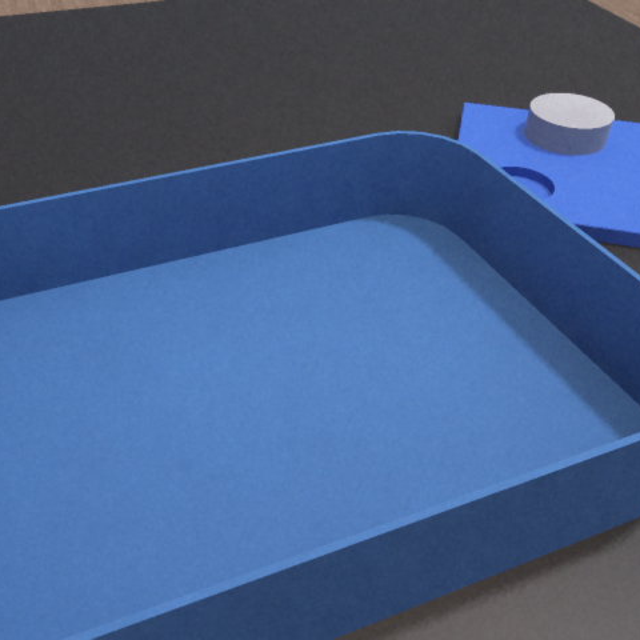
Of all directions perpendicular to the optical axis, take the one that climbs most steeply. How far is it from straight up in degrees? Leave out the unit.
40
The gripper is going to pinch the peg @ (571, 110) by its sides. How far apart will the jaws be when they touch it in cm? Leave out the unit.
4.5
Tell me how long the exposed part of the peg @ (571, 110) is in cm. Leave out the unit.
1.6
